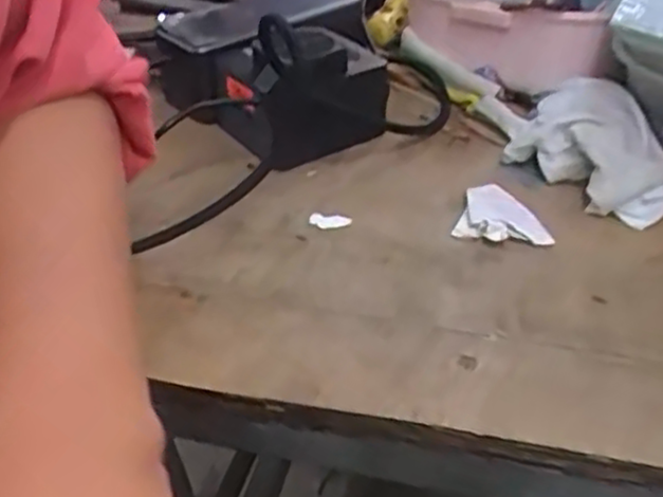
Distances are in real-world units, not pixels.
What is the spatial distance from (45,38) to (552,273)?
0.739ft

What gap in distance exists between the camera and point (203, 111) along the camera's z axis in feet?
1.569

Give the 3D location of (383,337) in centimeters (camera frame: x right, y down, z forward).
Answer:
(2.1, 3.6, 32.1)

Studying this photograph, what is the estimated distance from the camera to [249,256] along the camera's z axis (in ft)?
1.242

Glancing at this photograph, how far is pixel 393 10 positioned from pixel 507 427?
1.176ft

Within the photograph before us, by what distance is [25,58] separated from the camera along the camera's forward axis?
0.824 feet

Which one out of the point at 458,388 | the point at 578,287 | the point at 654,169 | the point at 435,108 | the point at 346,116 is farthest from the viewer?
the point at 435,108

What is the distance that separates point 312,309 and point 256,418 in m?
0.055

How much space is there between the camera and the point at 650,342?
318 millimetres

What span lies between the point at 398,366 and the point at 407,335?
16mm

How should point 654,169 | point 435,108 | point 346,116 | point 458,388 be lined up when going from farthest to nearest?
1. point 435,108
2. point 346,116
3. point 654,169
4. point 458,388

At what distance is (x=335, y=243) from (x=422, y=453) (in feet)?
0.395

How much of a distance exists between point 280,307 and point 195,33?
0.685 ft

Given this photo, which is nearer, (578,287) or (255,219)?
(578,287)

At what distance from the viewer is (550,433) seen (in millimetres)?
284

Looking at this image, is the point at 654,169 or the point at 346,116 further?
the point at 346,116

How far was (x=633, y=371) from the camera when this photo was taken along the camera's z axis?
0.308 m

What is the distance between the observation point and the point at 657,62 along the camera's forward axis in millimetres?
362

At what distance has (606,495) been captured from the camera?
0.315 meters

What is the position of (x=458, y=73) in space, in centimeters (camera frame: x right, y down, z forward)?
(7.6, -10.5, 48.0)

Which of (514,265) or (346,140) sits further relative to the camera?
(346,140)

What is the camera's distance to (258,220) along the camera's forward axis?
403 mm

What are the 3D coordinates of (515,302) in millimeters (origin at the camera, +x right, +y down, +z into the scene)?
(77, 23, 336)
